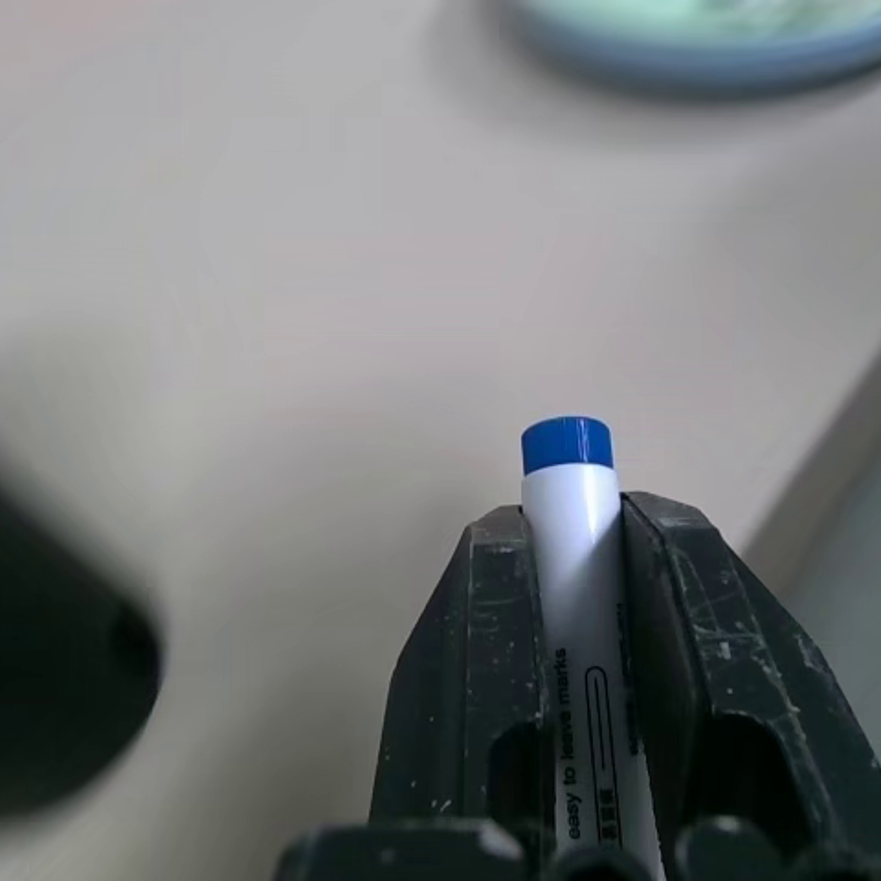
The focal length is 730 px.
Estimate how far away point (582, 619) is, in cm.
8.8
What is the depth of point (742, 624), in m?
0.068
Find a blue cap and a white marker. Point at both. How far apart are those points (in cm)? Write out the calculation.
Blue cap: at (566, 439), depth: about 9.8 cm
White marker: at (569, 494), depth: about 9.4 cm
Offset in the image plane: about 0.7 cm
Depth offset = 9.8 - 9.4 = 0.4 cm
Straight-line distance = sqrt(offset in the image plane^2 + depth offset^2) = sqrt(0.7^2 + 0.4^2) = 0.8 cm
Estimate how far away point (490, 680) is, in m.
0.064
